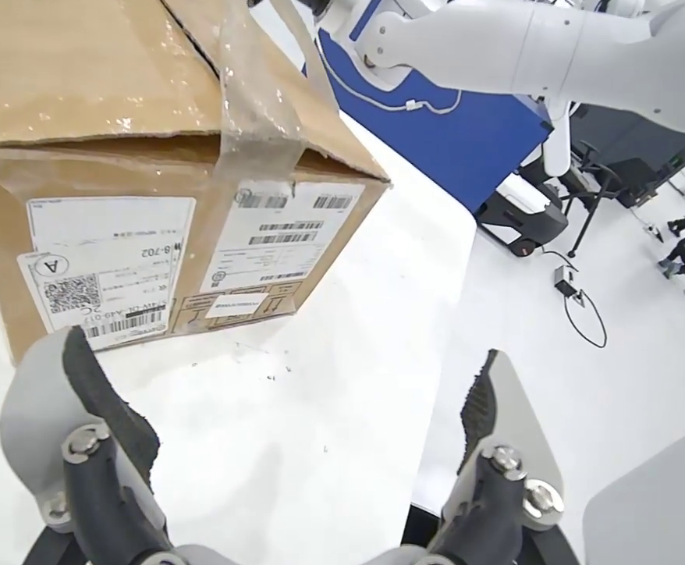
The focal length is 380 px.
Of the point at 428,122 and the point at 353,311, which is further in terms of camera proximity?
the point at 428,122

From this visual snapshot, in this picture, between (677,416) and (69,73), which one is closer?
(69,73)

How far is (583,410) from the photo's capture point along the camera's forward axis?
1.887 m

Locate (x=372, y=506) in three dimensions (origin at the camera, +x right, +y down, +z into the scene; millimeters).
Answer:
(26, 182, 288)

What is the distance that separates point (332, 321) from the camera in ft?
1.328

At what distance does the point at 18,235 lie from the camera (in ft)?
0.497

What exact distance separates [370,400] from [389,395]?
0.086 ft

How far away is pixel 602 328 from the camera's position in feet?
8.732

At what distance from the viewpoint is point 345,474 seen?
29.5 cm

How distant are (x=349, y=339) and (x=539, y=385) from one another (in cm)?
176.0

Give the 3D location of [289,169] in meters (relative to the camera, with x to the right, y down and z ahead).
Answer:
(-0.030, -0.064, 0.221)

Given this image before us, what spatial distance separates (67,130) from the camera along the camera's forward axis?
0.141 metres

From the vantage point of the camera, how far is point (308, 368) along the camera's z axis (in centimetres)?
34.7

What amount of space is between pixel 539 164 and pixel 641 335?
155.5 cm

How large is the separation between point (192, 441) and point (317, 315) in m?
0.188

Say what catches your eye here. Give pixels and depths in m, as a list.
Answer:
- white bench (358,268): 0.489 m
- cardboard box (123,95): 0.170 m

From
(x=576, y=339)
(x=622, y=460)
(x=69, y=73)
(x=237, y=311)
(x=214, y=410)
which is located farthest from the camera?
(x=576, y=339)

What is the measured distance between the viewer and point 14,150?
12.8cm
